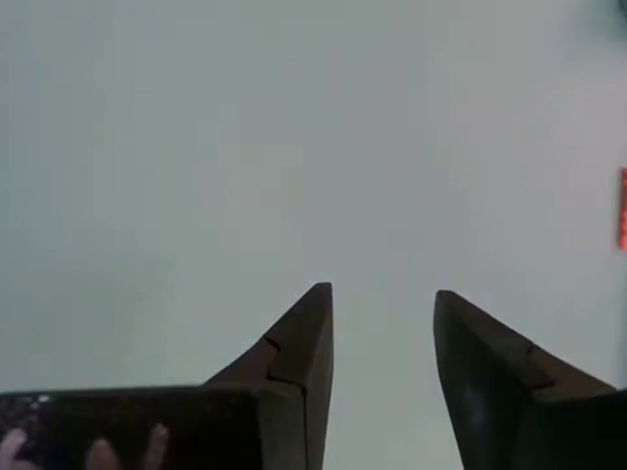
Which one is farther, camera-wise: the spot at [439, 83] or the spot at [100, 144]? Use a full sentence.
Comparing how far the spot at [439, 83] and the spot at [100, 144] are from the camera, the farther is the spot at [439, 83].
Does the camera see the spot at [135, 25] at a greater distance than the spot at [367, 138]? (Y/N)
N
At what distance from the camera does the spot at [474, 217] appear? Use a full sentence.
From the viewpoint of this photo, the spot at [474, 217] is 29.3 centimeters away.
What distance is the spot at [9, 250] from the camera at? Use a full sentence.
The spot at [9, 250] is at a depth of 14.9 centimeters.
Distance of the spot at [342, 34] from camera < 60 centimeters? (Y/N)
Y
